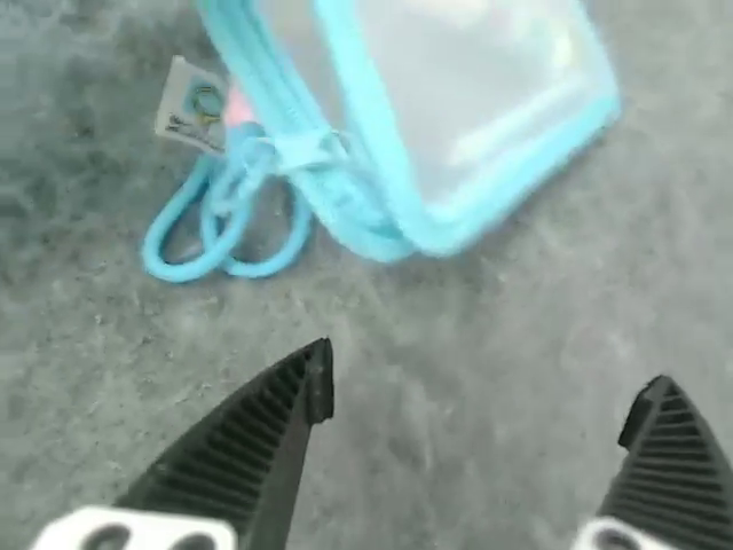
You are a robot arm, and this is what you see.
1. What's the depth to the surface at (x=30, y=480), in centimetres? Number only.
16
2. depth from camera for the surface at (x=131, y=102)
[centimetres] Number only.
19
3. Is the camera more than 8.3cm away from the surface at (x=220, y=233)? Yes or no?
yes
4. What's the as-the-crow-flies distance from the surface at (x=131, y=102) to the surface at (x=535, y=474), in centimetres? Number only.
22
